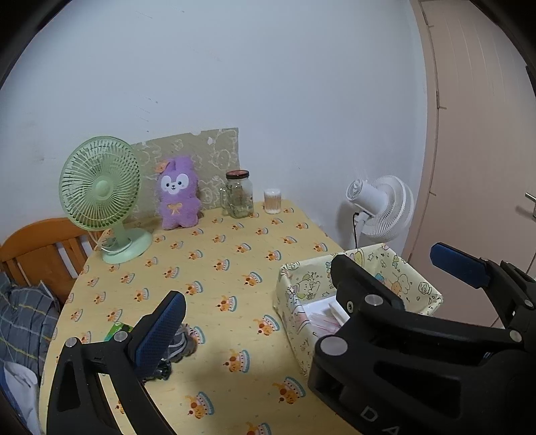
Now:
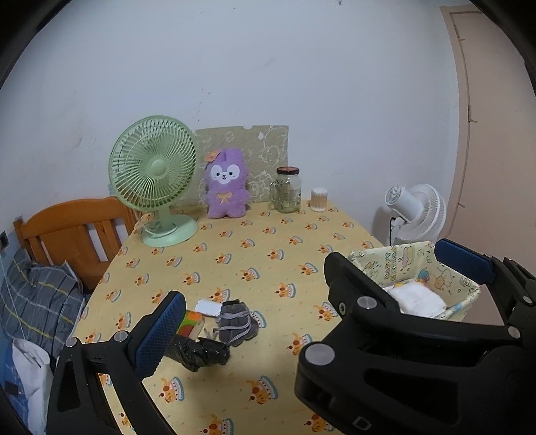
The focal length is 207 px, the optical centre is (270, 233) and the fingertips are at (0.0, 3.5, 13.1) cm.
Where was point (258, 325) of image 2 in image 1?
[197, 341]
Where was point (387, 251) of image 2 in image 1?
[328, 259]
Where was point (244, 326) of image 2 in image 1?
[178, 344]
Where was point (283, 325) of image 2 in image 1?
[222, 340]
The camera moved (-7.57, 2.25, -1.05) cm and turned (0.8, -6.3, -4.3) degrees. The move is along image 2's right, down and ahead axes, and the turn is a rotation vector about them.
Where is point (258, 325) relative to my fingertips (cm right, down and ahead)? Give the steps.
Match in image 1: (197, 341)
Lens distortion: too large to triangulate
Depth by eye ≈ 27.5 cm
Right of the camera ≈ -1.6 cm
Down from the camera ≈ 13.1 cm
Offset = (right, down, depth) - fingertips = (-1.6, 13.1, 27.5) - (0.0, 3.5, 13.1) = (-1.6, 9.6, 14.4) cm
Between the fingers? no
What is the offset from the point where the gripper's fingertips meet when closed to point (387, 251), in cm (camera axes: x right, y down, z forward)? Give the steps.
Match in image 1: (328, 259)
Lens distortion: too large to triangulate
Depth by eye ≈ 29.5 cm
Right of the camera ≈ 19.0 cm
Down from the camera ≈ 2.8 cm
Offset = (right, down, depth) - fingertips = (19.0, 2.8, 29.5) - (0.0, 3.5, 13.1) = (19.0, -0.7, 16.4) cm
Between the fingers? no
